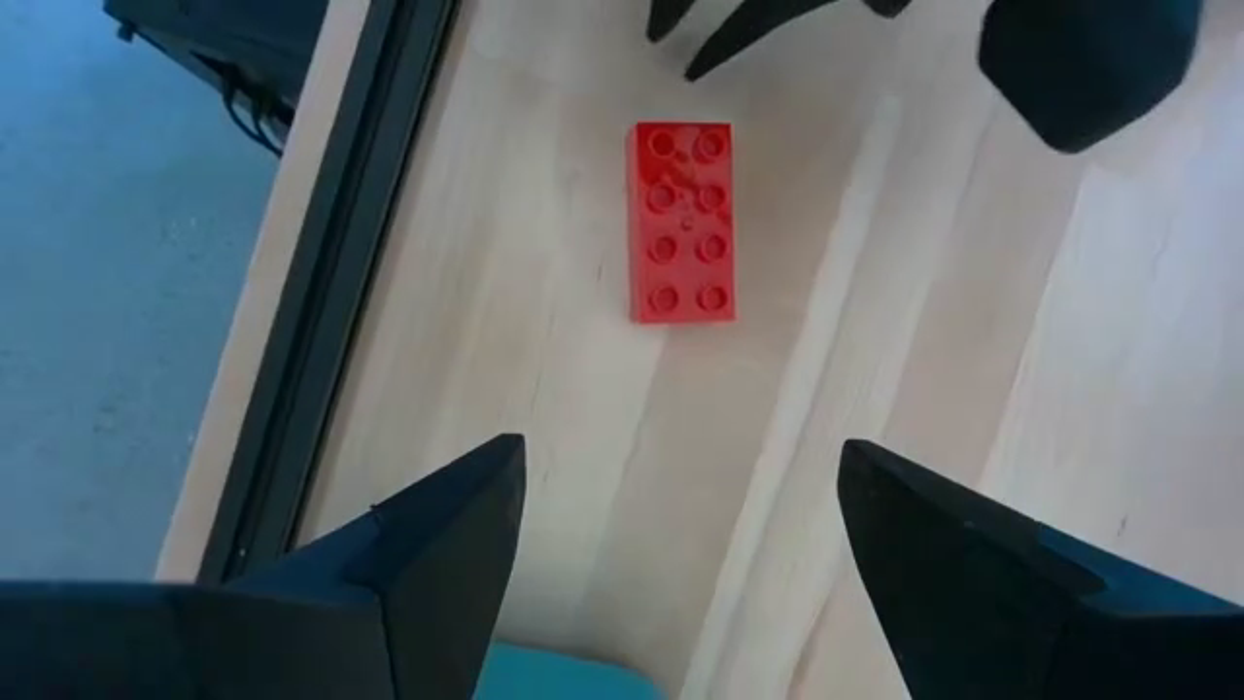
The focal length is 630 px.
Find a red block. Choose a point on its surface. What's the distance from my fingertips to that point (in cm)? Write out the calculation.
Where the fingertips would meet: at (686, 467), depth ≈ 11.0 cm
Red block: at (681, 154), depth ≈ 20.4 cm
Ahead = object depth - fingertip depth = 20.4 - 11.0 = 9.4 cm
Right of the fingertips ≈ 0.7 cm
Down from the fingertips ≈ -8.5 cm
Straight-line distance = √(ahead² + right² + down²) = √(9.4² + 0.7² + (-8.5)²) = 12.7 cm
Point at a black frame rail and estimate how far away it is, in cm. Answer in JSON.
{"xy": [385, 96], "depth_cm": 19.3}
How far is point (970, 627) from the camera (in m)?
0.07
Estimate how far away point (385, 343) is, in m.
0.21
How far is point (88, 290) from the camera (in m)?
0.89
